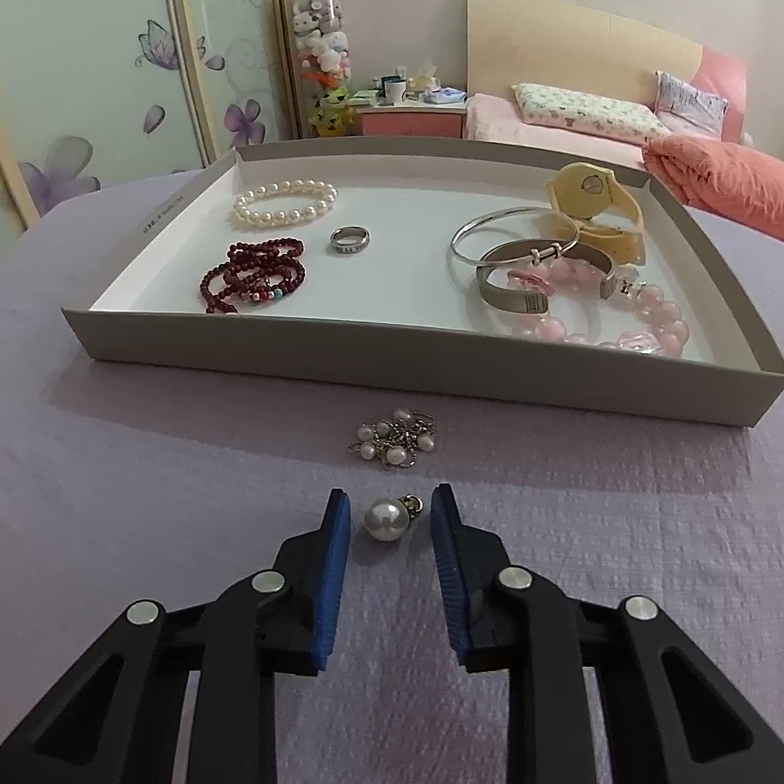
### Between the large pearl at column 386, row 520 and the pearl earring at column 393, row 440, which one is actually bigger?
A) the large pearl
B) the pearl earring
B

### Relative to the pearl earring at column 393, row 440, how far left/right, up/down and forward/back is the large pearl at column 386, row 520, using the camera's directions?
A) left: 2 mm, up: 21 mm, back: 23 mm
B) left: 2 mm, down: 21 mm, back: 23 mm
B

